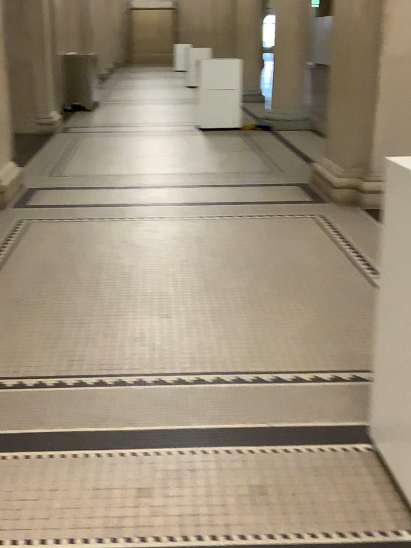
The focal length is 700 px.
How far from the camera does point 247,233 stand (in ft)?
16.0

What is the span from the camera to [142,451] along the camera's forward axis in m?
2.44

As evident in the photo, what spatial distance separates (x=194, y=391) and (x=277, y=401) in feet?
1.07

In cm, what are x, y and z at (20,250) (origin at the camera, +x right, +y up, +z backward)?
(-121, 15, -455)

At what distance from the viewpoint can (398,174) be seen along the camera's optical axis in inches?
82.3

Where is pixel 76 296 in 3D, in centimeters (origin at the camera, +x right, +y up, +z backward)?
(-70, -12, -381)

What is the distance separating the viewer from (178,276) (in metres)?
4.11

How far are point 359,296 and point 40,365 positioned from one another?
5.74 feet

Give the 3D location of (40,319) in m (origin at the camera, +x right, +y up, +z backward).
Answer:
(-0.83, -0.23, -3.51)

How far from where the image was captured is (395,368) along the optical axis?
2.22 m

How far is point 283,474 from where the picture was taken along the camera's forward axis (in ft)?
7.64

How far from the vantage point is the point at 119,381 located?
9.51 ft

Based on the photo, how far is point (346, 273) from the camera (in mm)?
4167

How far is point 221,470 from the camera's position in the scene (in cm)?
234
